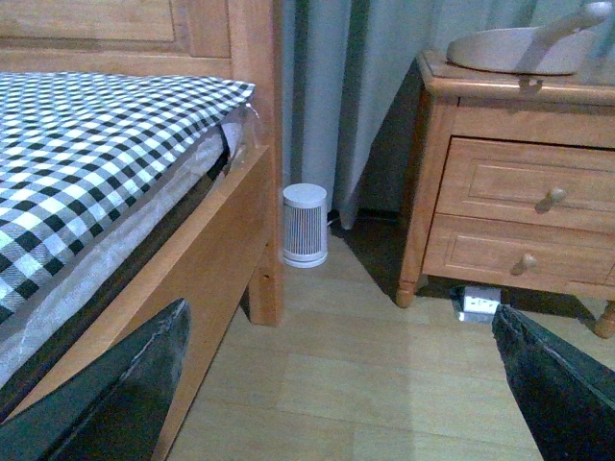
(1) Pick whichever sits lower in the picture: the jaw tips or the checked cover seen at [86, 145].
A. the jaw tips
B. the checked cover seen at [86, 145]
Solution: A
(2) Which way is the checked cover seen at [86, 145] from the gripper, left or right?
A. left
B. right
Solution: A
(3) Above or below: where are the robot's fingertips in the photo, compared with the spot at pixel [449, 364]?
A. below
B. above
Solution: B
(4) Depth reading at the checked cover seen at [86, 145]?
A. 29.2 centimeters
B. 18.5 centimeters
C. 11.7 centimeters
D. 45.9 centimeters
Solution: A
